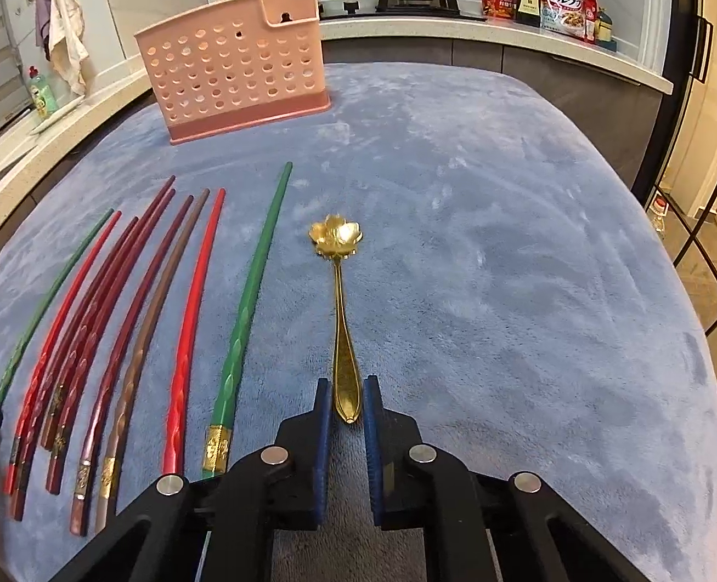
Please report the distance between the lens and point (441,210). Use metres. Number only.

0.201

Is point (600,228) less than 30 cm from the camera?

yes

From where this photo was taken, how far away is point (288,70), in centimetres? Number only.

28.0

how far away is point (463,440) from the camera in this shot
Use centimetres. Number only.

11.8

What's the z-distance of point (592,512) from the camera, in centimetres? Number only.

9.0

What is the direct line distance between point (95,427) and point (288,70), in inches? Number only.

13.0

